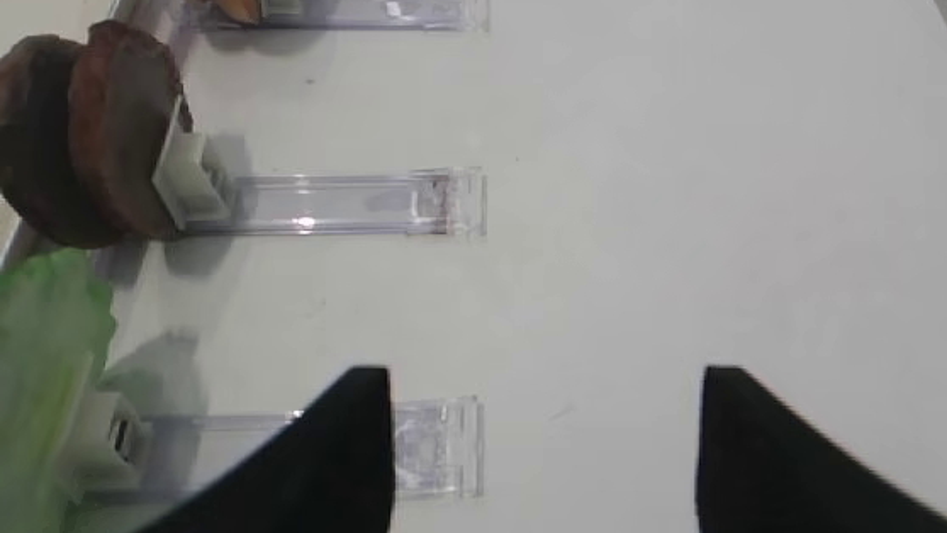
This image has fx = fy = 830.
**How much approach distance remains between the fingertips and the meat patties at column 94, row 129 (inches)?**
6.3

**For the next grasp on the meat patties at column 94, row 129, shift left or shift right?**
left

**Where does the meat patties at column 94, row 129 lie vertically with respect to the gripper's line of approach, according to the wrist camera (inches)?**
0.2 up

